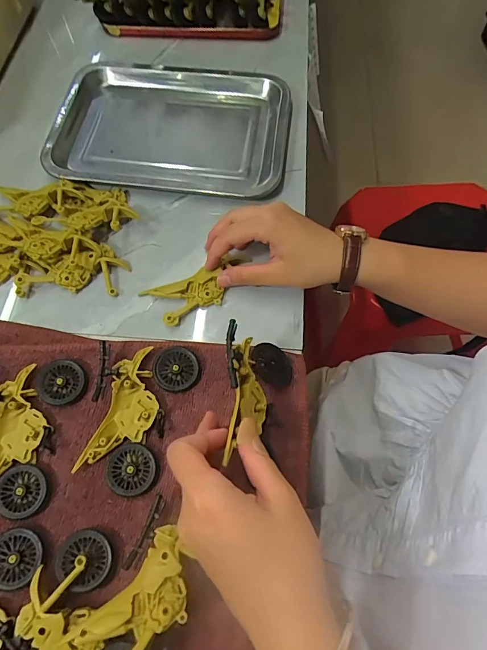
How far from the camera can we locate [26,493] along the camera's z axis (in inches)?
11.46

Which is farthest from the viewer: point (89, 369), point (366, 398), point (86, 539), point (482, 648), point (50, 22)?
point (50, 22)

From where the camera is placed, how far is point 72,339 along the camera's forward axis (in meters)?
0.35

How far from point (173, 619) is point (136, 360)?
0.18 meters

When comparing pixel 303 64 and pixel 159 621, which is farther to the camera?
pixel 303 64

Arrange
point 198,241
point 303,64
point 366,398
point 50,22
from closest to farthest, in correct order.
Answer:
point 198,241, point 366,398, point 303,64, point 50,22

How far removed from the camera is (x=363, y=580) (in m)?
0.30

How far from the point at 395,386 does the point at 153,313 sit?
0.26m

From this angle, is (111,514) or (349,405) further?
(349,405)

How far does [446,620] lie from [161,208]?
39.1cm

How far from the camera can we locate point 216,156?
438 mm

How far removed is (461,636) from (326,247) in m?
0.25

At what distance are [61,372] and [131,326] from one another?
0.07m

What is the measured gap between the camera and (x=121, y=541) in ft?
0.94

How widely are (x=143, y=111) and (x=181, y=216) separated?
0.15 metres

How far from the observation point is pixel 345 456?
1.401ft

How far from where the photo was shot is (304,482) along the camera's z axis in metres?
0.30

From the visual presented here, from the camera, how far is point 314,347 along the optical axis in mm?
906

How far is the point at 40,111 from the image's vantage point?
0.47m

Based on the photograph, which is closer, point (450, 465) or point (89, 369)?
point (450, 465)

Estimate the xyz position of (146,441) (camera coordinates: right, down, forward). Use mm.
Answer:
(-75, 90, 309)

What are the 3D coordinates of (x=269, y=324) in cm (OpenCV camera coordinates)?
(2.4, 0.0, 36.3)

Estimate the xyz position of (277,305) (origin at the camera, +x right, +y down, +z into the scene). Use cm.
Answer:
(3.1, -1.8, 37.2)
